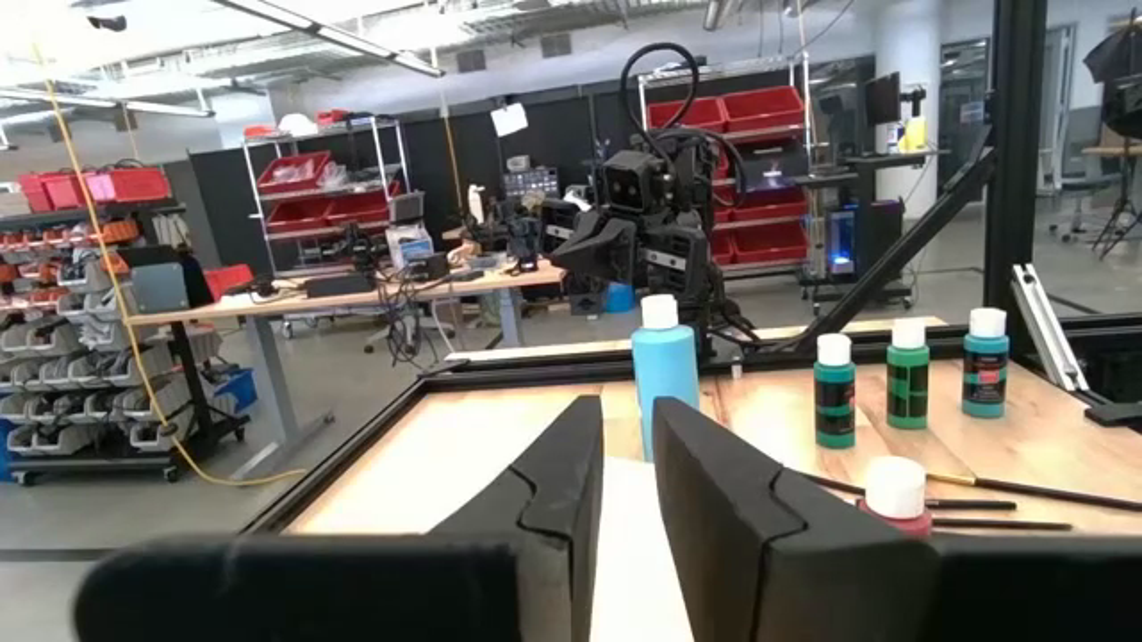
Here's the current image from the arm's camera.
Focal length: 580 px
Suppose a robot must pull the white cap @ 894,480, not push it, so it lines up with the image centre. Which side of the white cap @ 894,480 should the gripper hold, left or right?
left
Sorting the image centre and the white cap @ 894,480 by x descending, which comes first, the centre or the object?
the object
Would the white cap @ 894,480 need a longer hook than the teal paint bottle @ 985,341 to pull it in to the camera?
no
